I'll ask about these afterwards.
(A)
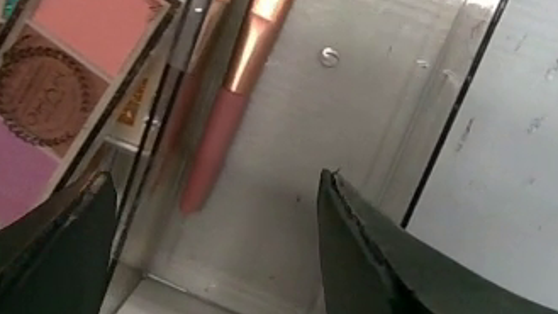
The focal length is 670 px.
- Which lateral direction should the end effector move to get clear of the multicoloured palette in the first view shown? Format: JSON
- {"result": "right"}
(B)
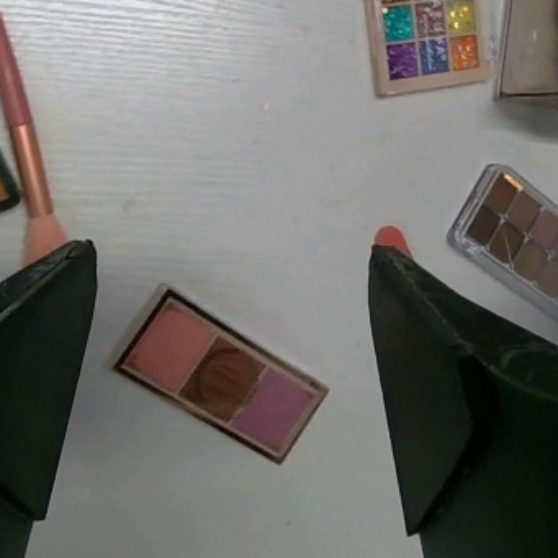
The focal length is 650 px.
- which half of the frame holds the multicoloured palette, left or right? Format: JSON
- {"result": "right"}
